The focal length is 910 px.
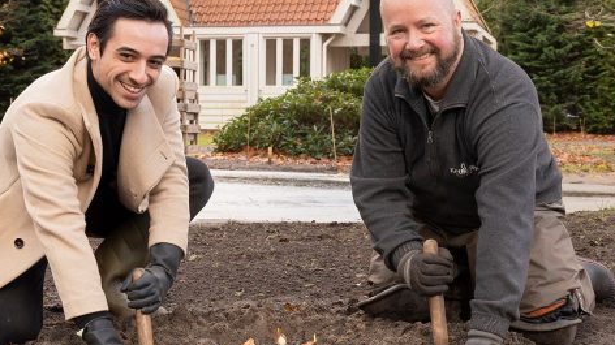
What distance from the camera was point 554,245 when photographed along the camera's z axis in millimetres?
3729

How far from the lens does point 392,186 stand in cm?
372

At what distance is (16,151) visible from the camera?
3453 millimetres

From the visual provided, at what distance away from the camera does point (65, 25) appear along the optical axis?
22.2 m

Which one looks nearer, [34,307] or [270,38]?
[34,307]

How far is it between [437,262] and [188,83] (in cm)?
1415

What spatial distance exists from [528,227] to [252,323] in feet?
3.91

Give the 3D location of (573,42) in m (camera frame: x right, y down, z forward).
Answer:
(7.95, -3.89, 26.93)

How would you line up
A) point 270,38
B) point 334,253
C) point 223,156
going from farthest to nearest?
1. point 270,38
2. point 223,156
3. point 334,253

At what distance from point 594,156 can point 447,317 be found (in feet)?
44.3

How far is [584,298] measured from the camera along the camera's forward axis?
3.88m

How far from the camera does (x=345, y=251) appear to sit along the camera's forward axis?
590cm

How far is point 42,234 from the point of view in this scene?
3350 millimetres

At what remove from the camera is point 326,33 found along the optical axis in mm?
22464

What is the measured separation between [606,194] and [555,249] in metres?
6.69

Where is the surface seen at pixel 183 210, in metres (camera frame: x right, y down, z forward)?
(-0.51, 0.16, 3.74)

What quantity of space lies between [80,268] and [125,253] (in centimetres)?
84

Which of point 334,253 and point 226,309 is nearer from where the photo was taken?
point 226,309

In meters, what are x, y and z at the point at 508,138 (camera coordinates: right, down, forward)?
(0.75, -0.13, 3.39)

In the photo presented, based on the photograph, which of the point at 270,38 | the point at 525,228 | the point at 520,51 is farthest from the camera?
the point at 520,51

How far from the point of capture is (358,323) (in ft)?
12.3

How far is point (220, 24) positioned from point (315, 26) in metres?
2.57

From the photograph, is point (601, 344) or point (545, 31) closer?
point (601, 344)
